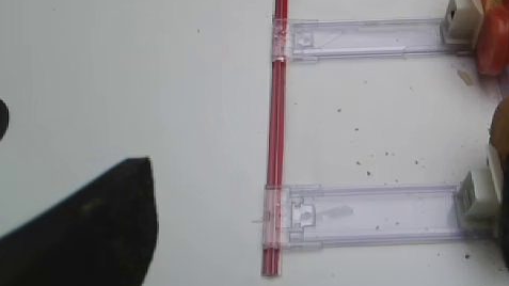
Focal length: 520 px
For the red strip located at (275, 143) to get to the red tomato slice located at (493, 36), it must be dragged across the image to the right.
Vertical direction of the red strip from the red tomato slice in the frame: down
